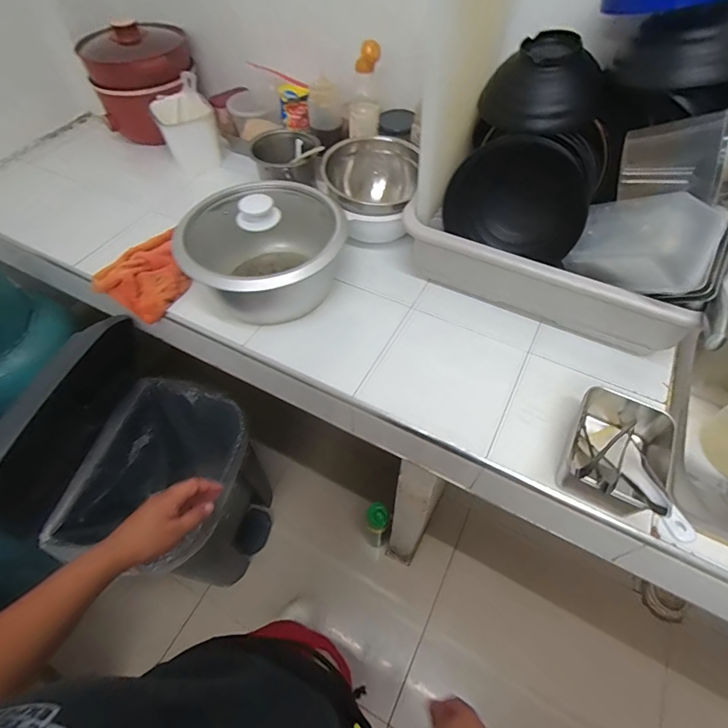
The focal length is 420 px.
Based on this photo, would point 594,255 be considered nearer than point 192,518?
No

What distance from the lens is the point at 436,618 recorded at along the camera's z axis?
1171 mm

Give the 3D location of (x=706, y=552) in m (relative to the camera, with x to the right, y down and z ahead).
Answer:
(0.384, 0.212, 0.467)

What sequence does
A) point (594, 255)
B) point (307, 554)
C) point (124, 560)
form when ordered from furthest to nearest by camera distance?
point (307, 554) → point (594, 255) → point (124, 560)

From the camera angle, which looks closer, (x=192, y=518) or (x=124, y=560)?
(x=124, y=560)

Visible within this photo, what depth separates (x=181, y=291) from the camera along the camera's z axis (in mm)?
715

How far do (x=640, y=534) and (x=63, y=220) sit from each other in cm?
155.8

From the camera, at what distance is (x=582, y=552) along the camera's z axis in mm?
1198

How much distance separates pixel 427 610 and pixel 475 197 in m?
1.110

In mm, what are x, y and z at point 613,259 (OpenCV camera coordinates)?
(309, -129, 517)

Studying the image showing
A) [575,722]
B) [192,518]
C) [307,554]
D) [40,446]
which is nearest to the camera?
[192,518]

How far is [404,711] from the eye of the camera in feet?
3.426

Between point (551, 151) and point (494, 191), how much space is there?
0.082 m

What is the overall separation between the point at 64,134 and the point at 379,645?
1603mm

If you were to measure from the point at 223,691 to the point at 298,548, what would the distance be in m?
1.104

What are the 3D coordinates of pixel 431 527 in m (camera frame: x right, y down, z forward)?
(0.214, 0.515, 1.311)

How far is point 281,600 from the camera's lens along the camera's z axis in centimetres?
125.6

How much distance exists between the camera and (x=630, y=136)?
51.3 centimetres

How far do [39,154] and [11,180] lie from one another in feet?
0.302

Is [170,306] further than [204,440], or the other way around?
[204,440]

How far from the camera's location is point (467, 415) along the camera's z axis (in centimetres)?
62.4

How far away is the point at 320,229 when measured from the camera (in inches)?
29.85

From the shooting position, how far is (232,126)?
3.069 feet
